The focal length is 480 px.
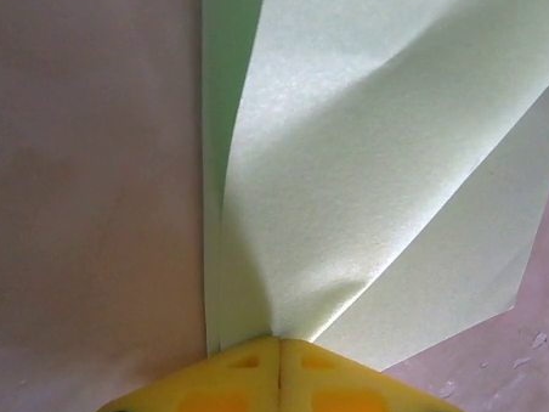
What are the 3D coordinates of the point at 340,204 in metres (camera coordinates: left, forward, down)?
(-0.011, 0.082, 0.000)

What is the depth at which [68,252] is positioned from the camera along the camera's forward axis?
0.065 m

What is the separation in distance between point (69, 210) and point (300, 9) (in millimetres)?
41

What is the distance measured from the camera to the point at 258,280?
81mm

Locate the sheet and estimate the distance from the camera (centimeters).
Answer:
[381, 136], 8.1 centimeters

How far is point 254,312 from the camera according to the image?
85 millimetres

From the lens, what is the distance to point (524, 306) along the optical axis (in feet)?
0.491

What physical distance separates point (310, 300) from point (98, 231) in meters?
0.041

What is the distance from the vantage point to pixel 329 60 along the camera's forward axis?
2.75 inches

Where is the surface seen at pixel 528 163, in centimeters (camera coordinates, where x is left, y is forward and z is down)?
(-6.3, 11.8, -1.1)

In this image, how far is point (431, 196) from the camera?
0.312ft

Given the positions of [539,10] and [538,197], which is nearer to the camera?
[539,10]

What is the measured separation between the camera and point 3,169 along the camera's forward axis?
5.7 cm

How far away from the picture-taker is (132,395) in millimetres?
69

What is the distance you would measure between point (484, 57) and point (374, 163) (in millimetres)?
29

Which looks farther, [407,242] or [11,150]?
[407,242]

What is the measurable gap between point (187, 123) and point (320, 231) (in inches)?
1.19

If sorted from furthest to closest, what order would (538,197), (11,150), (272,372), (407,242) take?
(538,197)
(407,242)
(272,372)
(11,150)
